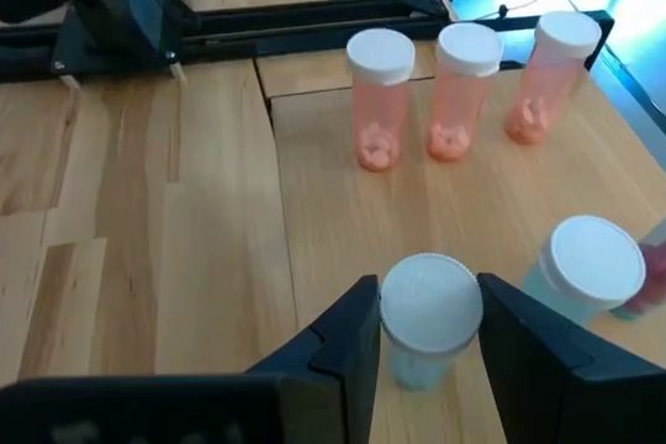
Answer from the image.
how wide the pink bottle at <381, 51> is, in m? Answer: 0.023
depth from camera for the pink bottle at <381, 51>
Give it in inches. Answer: 6.0
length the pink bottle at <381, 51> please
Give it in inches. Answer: 2.5
